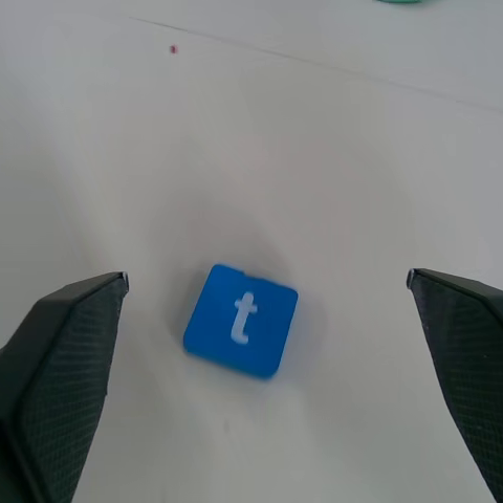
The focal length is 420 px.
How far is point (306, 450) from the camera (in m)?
0.129
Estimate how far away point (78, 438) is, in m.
0.071
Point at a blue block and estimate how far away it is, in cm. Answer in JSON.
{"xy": [237, 330], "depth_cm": 13.4}
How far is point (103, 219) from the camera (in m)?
0.166
